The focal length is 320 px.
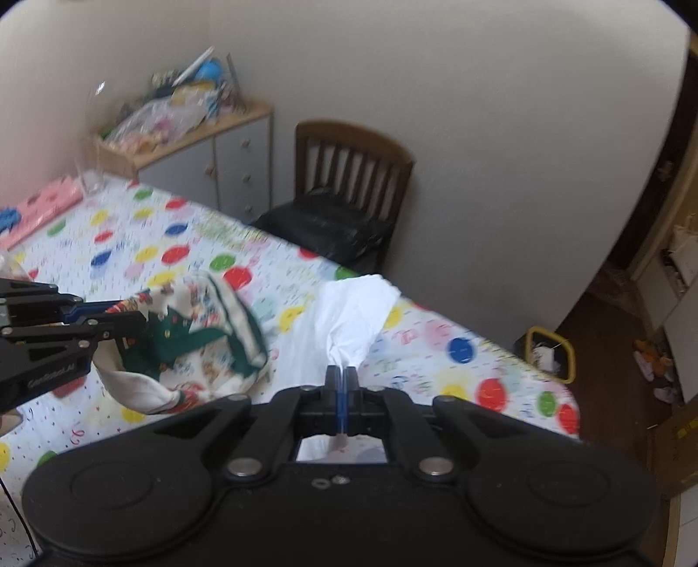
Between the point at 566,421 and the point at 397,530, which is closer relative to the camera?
the point at 397,530

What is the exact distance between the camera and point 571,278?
929 mm

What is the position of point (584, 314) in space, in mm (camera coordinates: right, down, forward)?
(1494, 104, 1599)

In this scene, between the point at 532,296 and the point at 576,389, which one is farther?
the point at 576,389

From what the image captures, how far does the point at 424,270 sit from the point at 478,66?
2.466 feet

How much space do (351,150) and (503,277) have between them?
68.6 centimetres

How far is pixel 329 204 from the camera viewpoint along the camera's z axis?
1.05m

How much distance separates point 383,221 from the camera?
100.8cm

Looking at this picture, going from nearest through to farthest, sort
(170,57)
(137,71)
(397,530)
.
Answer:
1. (397,530)
2. (137,71)
3. (170,57)

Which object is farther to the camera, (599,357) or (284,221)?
(599,357)

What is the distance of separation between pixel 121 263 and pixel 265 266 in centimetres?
24.8

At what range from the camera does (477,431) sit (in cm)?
6.9

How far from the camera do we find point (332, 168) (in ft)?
3.52

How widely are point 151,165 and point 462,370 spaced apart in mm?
812

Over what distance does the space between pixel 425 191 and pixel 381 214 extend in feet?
0.55

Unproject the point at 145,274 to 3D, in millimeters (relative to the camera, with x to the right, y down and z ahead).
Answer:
(-296, -36, 425)

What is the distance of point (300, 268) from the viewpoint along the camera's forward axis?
0.47m

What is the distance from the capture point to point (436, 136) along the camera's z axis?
867mm

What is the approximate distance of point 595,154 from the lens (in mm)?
656

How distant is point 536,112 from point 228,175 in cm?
97.2

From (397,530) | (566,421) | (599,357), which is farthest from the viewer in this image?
(599,357)

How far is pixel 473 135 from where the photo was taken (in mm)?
816

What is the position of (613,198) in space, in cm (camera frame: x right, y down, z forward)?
(82.8, -30.4, 69.7)
